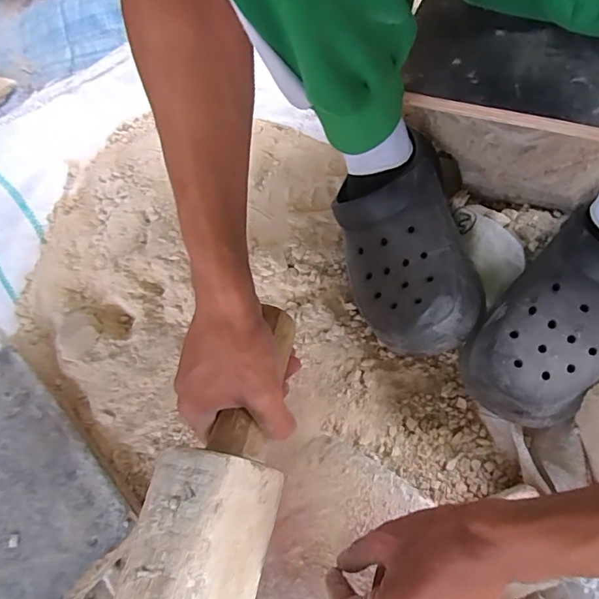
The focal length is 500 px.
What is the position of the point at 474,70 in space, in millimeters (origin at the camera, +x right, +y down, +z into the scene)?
(165, -213, 447)

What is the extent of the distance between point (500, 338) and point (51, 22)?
779 mm

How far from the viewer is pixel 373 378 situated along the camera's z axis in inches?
18.88

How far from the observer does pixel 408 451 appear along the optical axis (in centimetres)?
45.3

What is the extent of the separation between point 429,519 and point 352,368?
0.193m

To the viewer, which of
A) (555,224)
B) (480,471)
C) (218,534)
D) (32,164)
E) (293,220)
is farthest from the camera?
(32,164)

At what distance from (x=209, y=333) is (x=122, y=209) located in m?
0.289

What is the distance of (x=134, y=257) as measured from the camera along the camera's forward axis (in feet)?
1.769

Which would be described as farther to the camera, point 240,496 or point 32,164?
point 32,164

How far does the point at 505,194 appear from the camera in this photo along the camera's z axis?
50.9 cm

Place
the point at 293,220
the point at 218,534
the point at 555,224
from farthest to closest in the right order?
the point at 293,220 > the point at 555,224 > the point at 218,534

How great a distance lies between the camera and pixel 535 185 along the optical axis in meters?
0.479

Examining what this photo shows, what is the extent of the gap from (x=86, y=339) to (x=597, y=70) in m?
0.549

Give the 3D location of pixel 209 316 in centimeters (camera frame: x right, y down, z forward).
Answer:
(-5.8, 1.1, 34.5)

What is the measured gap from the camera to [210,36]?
324 millimetres

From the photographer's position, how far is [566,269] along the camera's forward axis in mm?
393

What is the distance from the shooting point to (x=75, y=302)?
0.578m

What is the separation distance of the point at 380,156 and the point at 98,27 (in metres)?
0.531

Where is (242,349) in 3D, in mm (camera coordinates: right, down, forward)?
(-36, 33, 338)

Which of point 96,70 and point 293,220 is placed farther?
point 96,70

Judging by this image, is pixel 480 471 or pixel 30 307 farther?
pixel 30 307

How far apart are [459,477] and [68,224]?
1.678 feet

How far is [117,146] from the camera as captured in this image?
674mm
